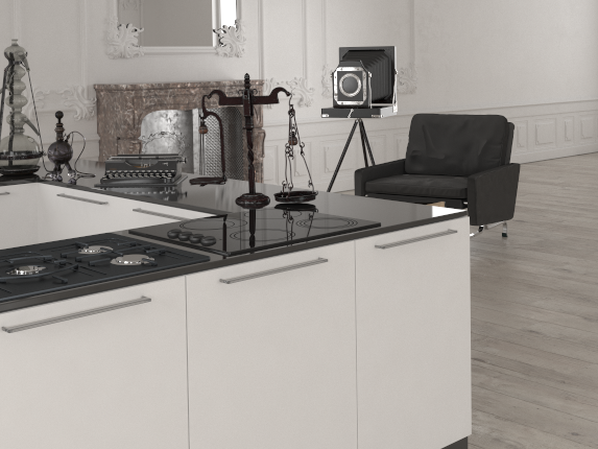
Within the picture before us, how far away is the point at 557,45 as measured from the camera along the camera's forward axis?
41.2 ft

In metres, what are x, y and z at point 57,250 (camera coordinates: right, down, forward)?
(-0.69, 0.07, 2.66)

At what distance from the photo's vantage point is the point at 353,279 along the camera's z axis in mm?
2854

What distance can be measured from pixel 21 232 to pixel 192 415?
211 cm

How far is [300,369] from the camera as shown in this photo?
2.74 metres

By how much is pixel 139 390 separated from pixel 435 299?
1166 mm

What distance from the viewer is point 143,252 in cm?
261

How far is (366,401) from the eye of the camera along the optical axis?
296 centimetres

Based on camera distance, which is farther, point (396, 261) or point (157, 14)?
point (157, 14)

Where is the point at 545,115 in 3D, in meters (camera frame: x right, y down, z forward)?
(3.35, -1.48, 12.49)

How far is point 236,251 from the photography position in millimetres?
2579

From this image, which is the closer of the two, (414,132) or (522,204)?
(414,132)

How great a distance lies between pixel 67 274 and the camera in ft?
7.74

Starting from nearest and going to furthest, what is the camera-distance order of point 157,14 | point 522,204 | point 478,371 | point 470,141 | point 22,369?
1. point 22,369
2. point 478,371
3. point 470,141
4. point 157,14
5. point 522,204

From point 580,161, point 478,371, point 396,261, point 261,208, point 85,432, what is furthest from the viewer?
point 580,161

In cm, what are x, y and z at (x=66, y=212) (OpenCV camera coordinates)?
(-104, -5, 413)

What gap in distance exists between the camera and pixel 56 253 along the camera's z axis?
2.60 metres

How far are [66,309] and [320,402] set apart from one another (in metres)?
0.93

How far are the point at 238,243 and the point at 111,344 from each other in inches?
21.0

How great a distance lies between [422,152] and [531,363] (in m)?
3.24

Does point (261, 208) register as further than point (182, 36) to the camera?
No

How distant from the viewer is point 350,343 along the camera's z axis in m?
2.87

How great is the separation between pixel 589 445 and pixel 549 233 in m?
4.15
